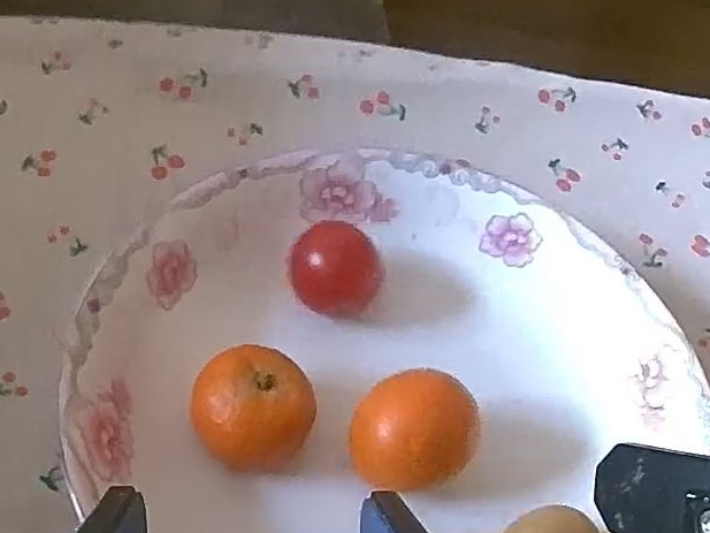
If a horizontal line sweeps up the photo from its bottom edge, which would it touch first, the red tomato near (335, 266) or the plain orange near (414, 429)?
A. the plain orange
B. the red tomato
A
Counting items across the picture from one side, which side, left or right, should you count from for the plain orange near (414, 429) to be counted after the stem-up orange near (252, 405)?
A. left
B. right
A
If the stem-up orange near (252, 405) is dragged toward the plain orange near (414, 429), which side of the stem-up orange near (252, 405) trails, right or left?
A. right
B. left
B
Sliding a ruler held flat across the picture from its bottom edge upward, which of the red tomato near (335, 266) or the plain orange near (414, 429) does the ruler reach first?
A. the plain orange
B. the red tomato
A
